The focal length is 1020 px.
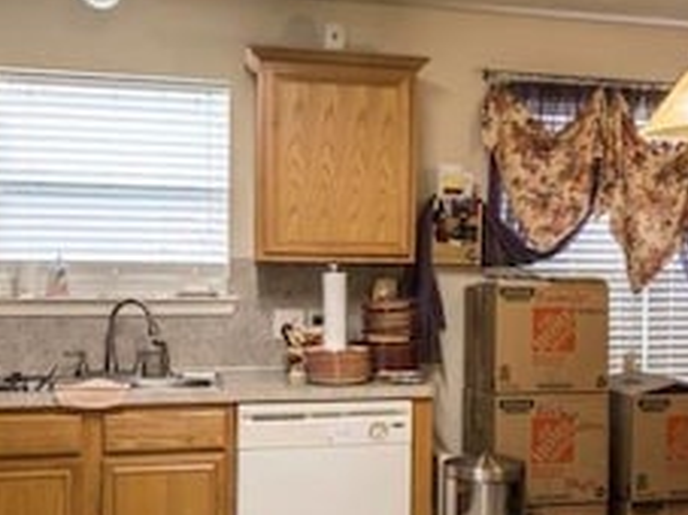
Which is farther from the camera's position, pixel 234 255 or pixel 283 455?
pixel 234 255

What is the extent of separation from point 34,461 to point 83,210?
1.08 meters

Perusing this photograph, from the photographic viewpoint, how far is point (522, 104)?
4.24 m

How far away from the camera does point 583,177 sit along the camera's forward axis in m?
4.23

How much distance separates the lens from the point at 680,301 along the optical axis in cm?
442

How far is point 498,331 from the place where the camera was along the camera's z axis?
3.80 meters

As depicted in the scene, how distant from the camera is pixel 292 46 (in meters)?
4.08

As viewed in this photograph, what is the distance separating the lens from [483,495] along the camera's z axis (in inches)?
133

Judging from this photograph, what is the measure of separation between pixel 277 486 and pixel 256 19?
185 cm

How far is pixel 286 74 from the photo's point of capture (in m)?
3.85

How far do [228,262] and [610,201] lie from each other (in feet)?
5.32

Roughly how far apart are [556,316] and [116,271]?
1.71m

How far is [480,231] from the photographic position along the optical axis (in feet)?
13.6

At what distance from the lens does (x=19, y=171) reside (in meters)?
4.08

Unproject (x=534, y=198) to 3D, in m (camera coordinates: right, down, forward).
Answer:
(0.81, -0.25, 4.22)

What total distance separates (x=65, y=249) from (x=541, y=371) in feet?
6.19

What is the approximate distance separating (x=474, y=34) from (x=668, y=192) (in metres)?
1.07

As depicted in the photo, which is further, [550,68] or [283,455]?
[550,68]

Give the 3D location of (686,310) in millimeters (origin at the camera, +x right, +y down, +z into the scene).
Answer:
(1550, 240, 4431)

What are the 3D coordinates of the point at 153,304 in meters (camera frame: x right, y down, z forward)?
(-0.72, 0.18, 4.06)
